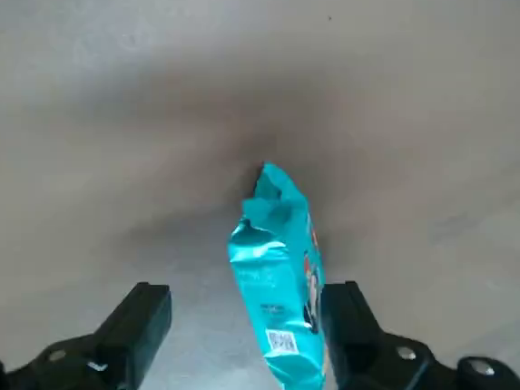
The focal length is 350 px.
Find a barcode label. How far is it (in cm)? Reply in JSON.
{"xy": [282, 342], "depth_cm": 18.2}
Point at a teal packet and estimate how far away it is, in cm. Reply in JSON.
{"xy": [272, 247], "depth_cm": 15.8}
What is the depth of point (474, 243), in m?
0.24
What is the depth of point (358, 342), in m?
0.10
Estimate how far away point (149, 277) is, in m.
0.20
